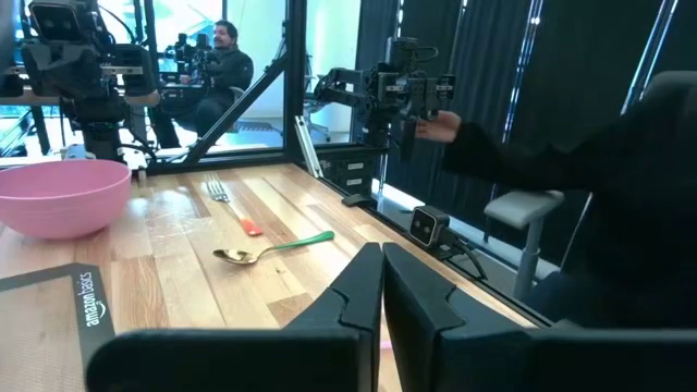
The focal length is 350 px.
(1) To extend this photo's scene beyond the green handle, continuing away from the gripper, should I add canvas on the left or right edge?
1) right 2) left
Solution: 2
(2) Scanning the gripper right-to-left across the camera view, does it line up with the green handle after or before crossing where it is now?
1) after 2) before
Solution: 1
